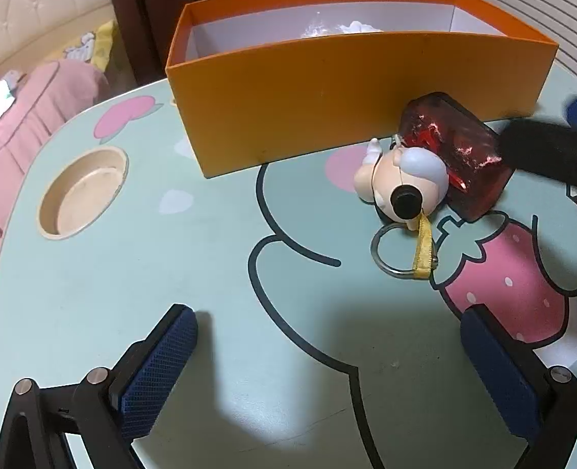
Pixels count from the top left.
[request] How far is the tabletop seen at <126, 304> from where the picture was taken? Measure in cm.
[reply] around 13 cm
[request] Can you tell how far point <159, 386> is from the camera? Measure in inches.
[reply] around 3 in
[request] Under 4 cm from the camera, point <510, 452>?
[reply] no
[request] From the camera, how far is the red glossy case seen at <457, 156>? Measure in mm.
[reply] around 114 mm
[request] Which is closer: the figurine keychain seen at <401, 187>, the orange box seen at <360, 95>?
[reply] the figurine keychain
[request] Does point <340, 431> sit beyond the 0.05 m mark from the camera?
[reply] yes
